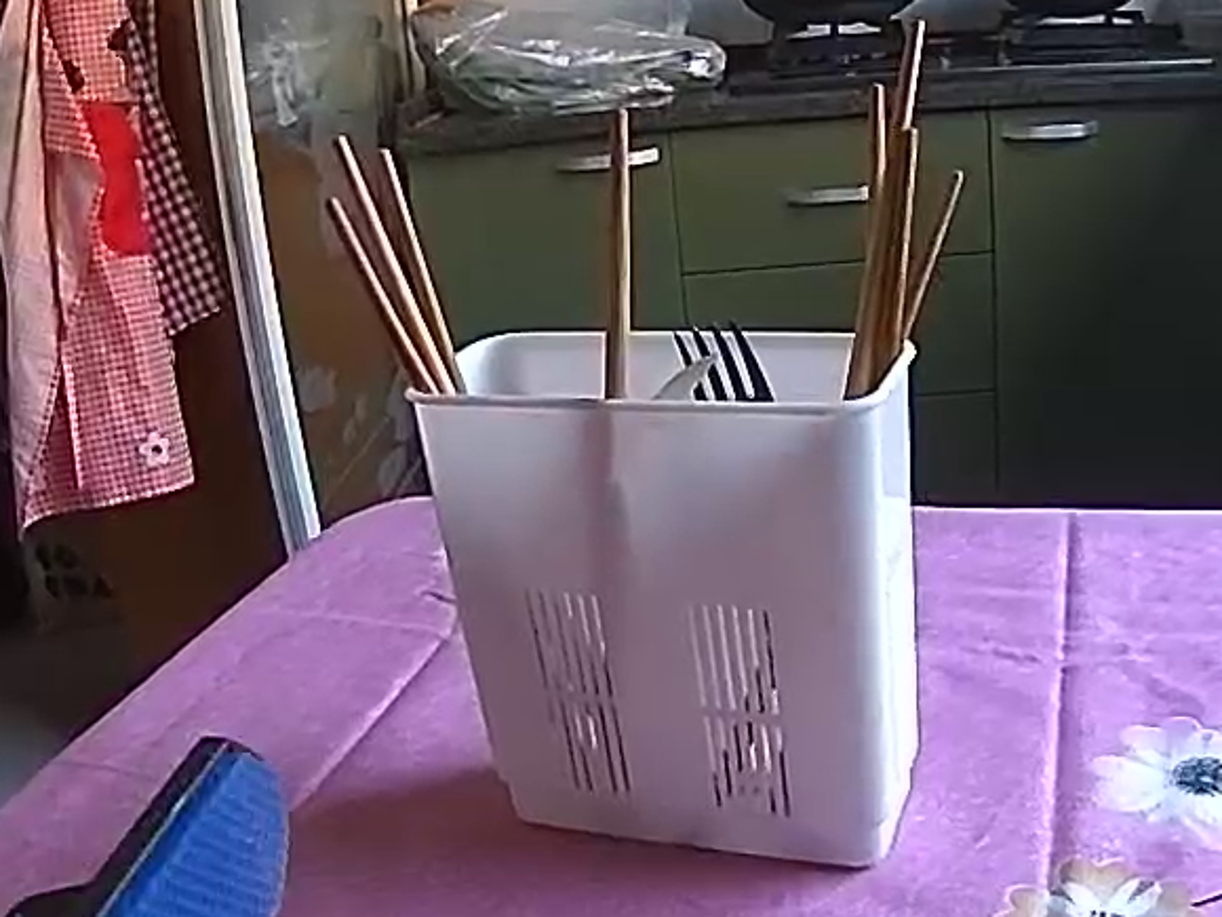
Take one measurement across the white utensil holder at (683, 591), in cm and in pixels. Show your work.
Real size ≈ 16.2 cm
Edges: (665, 336), (665, 840)
Size in the image = 840 − 336 = 504 px
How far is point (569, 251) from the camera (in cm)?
192.6
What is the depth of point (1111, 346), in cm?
199.6
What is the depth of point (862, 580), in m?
0.352
